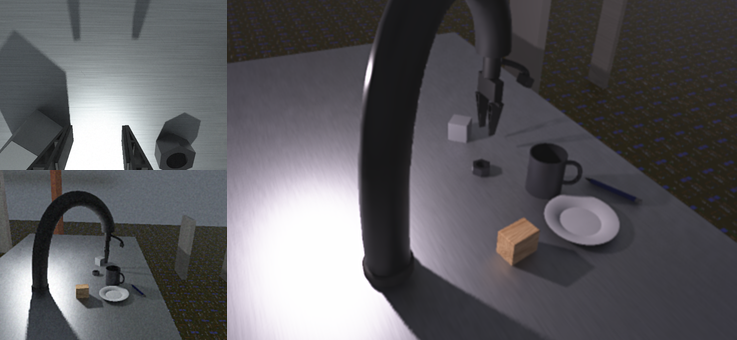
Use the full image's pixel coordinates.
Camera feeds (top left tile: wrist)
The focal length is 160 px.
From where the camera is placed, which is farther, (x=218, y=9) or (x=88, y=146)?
(x=88, y=146)

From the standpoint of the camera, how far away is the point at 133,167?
0.085 meters

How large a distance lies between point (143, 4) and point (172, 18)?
0.096 feet

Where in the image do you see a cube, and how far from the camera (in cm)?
(23, 148), 13.0 cm

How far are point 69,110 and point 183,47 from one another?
0.132 m

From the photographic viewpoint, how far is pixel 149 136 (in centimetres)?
19.1

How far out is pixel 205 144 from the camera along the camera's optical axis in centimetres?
19.9

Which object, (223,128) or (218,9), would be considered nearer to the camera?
(218,9)

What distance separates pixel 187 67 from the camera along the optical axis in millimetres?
159

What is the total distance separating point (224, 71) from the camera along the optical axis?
0.534 ft

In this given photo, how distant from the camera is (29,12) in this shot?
0.442 ft

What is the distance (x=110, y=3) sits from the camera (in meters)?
0.135

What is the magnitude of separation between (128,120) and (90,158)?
74 mm

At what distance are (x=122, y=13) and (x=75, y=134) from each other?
13.9cm

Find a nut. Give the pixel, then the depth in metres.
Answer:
(175, 159), 0.195 metres

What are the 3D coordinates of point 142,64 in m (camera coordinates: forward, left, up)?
(0.156, -0.029, 0.020)

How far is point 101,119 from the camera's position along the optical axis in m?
0.179

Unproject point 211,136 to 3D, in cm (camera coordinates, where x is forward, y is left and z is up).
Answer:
(19.5, -11.9, -6.3)
